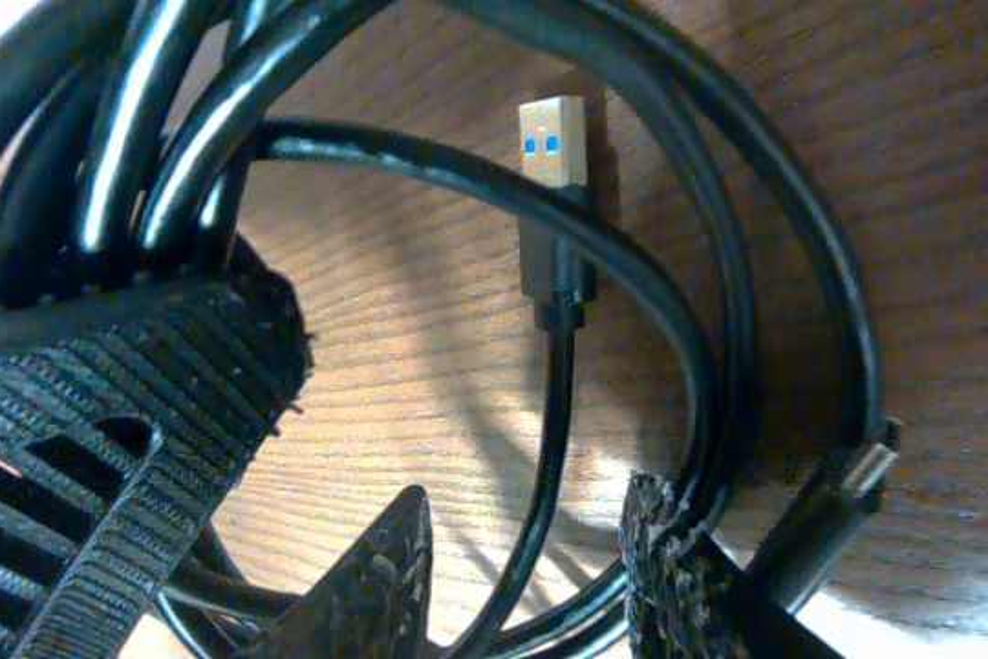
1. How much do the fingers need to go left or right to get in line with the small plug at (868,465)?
39 mm to the right
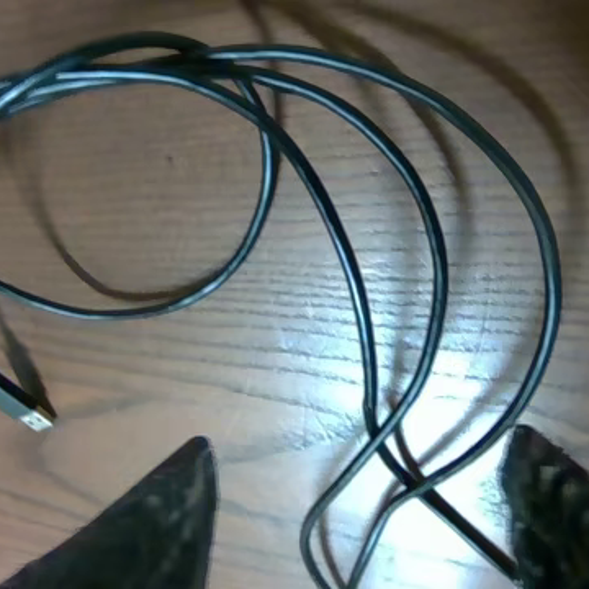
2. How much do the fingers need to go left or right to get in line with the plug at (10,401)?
163 mm to the left
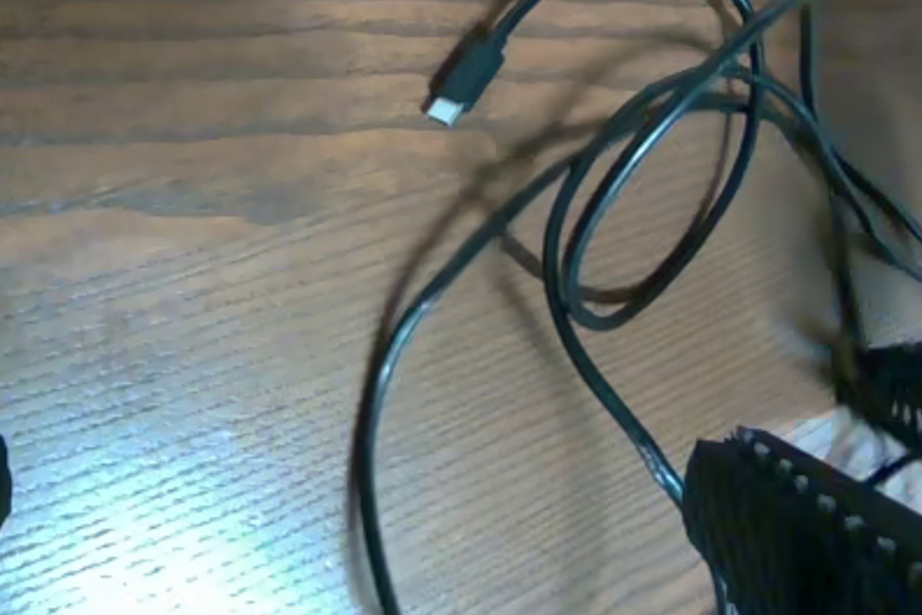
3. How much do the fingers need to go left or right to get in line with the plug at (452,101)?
29 mm to the right
